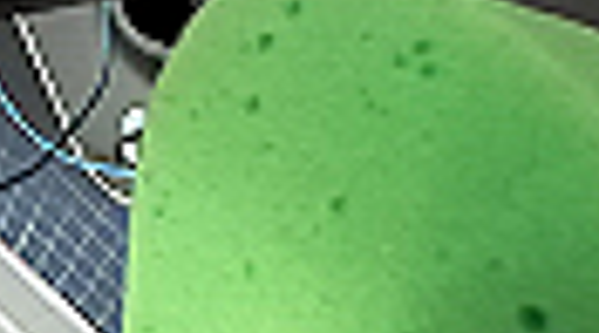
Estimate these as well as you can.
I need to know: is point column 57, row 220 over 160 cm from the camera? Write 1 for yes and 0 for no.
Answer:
0
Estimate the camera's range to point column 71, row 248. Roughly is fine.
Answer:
104 cm
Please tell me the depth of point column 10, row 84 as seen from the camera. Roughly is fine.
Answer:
53 cm
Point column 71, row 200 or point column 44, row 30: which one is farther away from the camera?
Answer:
point column 71, row 200
